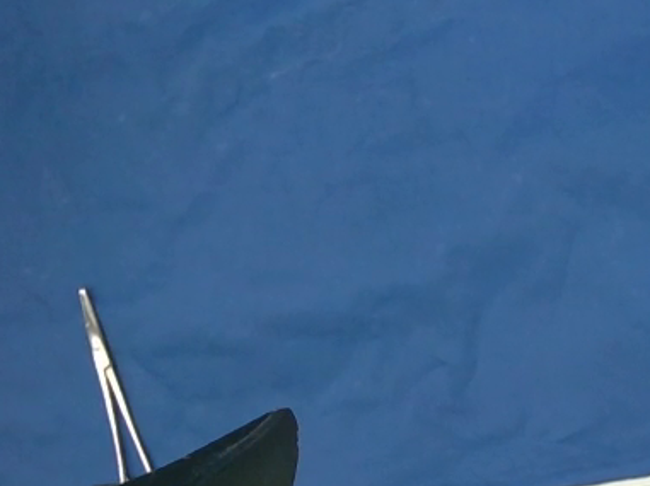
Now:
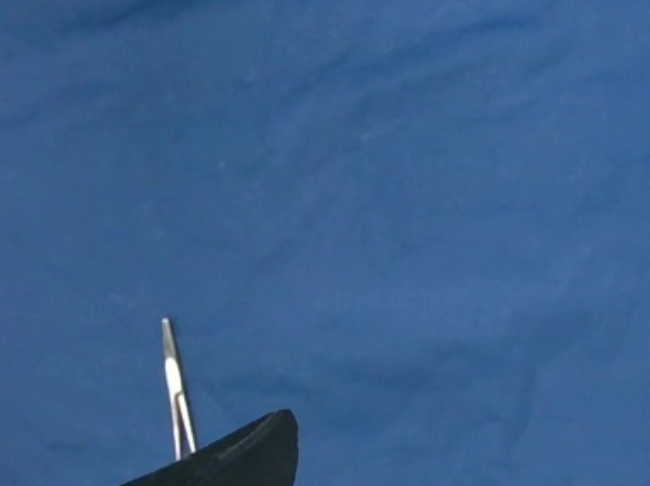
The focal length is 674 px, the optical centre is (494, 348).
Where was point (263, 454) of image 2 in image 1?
on the gripper
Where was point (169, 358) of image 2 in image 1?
[92, 332]
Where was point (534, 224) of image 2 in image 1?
[463, 154]
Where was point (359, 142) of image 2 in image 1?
[267, 81]
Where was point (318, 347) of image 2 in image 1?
[248, 304]
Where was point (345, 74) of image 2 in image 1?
[244, 8]
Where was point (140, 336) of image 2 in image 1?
[57, 310]
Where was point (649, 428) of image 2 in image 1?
[602, 359]
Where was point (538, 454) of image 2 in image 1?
[490, 396]
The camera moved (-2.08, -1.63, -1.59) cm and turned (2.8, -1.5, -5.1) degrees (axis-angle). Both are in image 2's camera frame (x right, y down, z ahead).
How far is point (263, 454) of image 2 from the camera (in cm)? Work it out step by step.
Match in image 1: it moves with the camera, so can't triangulate
Depth by eye: about 12.8 cm
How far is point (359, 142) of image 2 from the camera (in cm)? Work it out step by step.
Match in image 1: (267, 81)
Lens distortion: small
Without the rotation = (267, 81) rotated by (-2.8, 1.5, 5.1) degrees = (313, 103)
Shift in x = 313 - 359 = -46 px
Pixels from centre = 313 - 494 = -181 px
Depth = (focal length * move right - pixels from centre * move ahead) / shift = (674 * (-2.08) - (-181) * (-1.59)) / (-46) = (-1401.92 - 287.79) / (-46) = -1689.71 / (-46) = 36.7 cm
